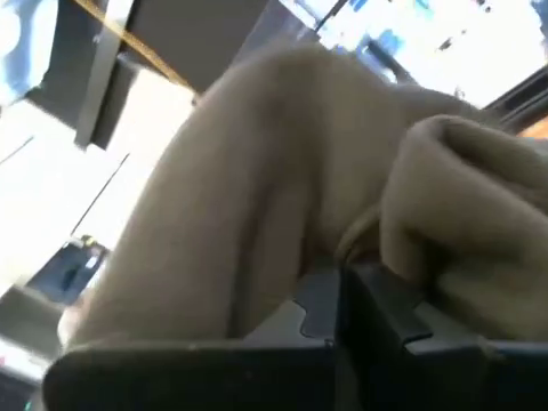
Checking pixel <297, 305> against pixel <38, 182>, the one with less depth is pixel <297, 305>.
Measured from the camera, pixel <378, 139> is 4 inches away.
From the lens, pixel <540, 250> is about 3 inches away.
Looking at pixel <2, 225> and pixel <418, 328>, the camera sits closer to pixel <418, 328>.
